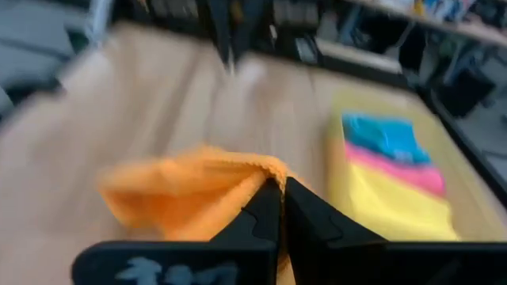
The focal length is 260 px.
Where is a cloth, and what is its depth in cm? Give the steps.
Position in the image: (421, 176)
Endpoints: (346, 145), (443, 184)
Size in pixels = √((443 - 346)² + (184 - 145)²) = 105 px
Real size ≈ 13.7 cm
Distance = focal length × real size / size in pixels = 260 × 13.7 / 105 = 33.9 cm
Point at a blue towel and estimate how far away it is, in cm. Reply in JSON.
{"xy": [383, 134], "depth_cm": 39.0}
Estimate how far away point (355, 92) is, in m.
0.578
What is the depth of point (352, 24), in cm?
233.7
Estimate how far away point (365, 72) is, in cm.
63.9
